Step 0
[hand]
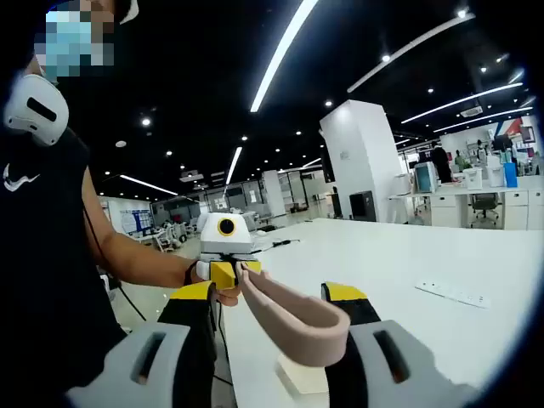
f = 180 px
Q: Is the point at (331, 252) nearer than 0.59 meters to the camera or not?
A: No.
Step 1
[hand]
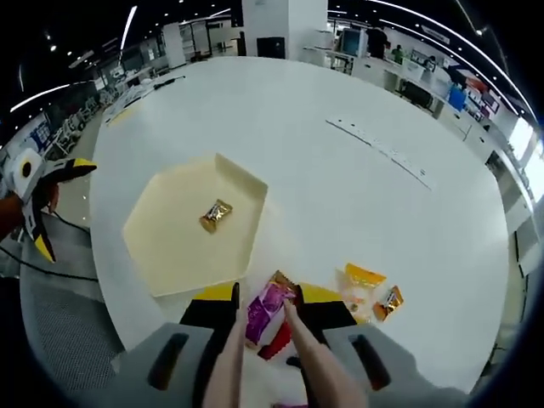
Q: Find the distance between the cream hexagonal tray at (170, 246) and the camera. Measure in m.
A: 0.2 meters.
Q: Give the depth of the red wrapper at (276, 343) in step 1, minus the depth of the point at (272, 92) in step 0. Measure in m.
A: -2.4 meters.
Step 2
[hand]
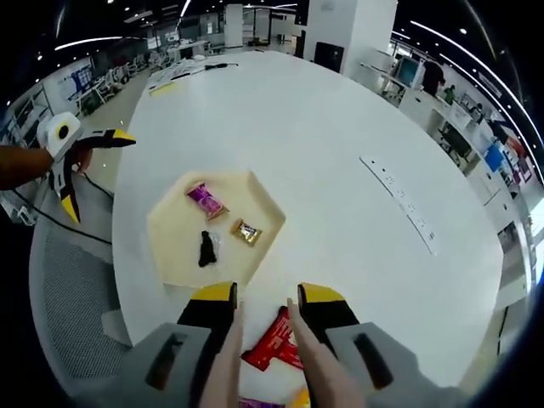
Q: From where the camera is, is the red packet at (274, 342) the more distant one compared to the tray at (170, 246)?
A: No.
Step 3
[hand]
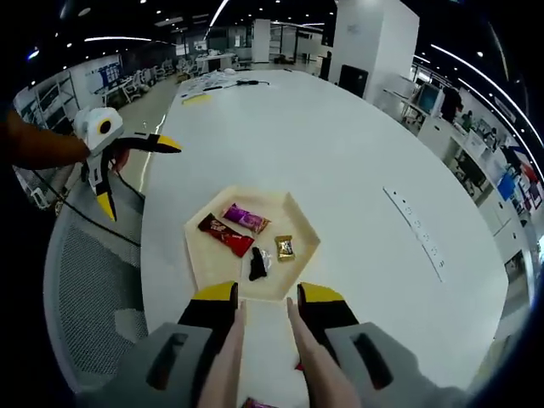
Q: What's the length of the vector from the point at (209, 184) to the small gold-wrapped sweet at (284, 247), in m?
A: 0.2 meters.
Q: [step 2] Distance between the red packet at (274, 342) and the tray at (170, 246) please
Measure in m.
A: 0.2 meters.
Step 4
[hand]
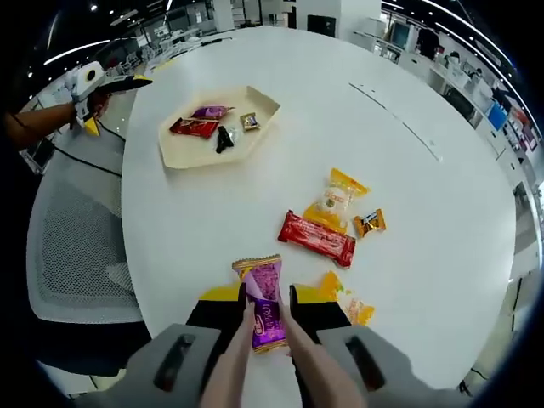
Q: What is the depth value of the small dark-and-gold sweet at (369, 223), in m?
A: 0.2 meters.
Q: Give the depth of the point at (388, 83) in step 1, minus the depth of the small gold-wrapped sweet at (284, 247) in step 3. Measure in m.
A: 1.3 meters.
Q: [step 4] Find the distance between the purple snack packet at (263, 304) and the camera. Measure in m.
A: 0.1 meters.
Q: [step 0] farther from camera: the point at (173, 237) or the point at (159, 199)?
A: The point at (173, 237).
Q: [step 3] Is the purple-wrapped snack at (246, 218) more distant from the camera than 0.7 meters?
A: No.
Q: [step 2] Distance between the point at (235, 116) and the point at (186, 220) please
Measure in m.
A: 0.3 meters.
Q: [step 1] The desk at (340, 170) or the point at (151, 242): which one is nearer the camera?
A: The point at (151, 242).
